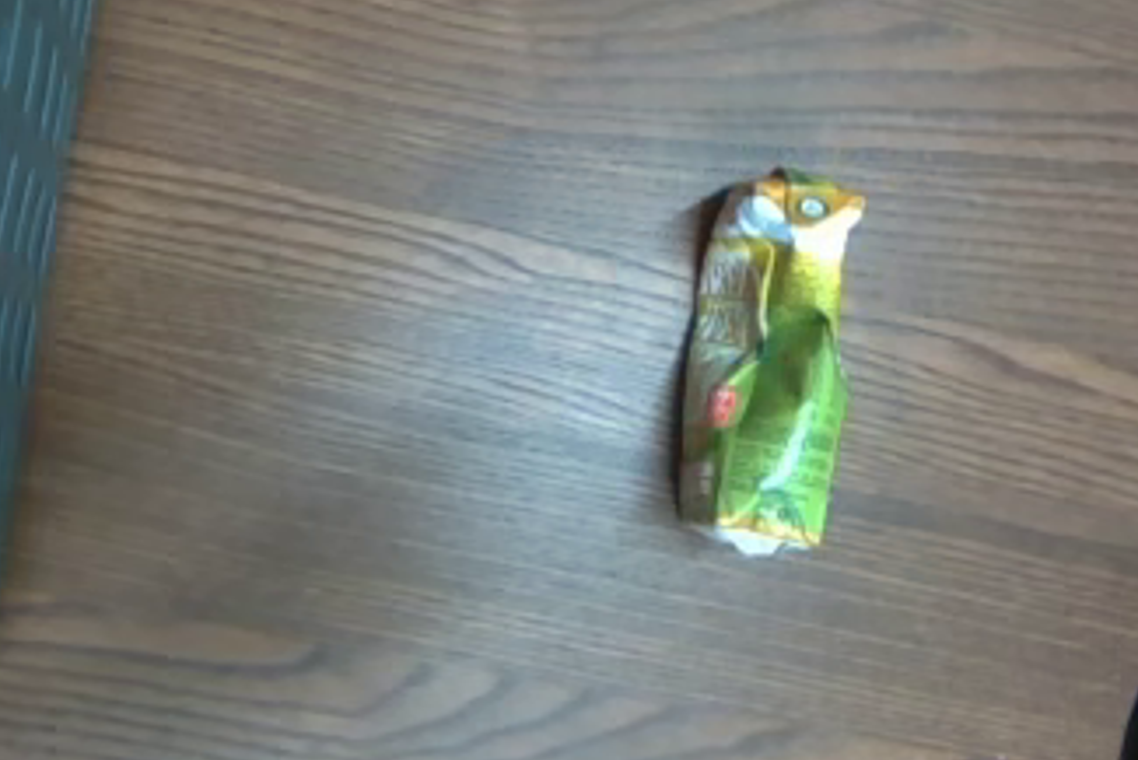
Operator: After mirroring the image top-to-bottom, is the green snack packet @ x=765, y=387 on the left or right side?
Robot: Right.
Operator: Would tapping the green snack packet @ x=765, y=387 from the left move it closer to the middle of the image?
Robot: No.
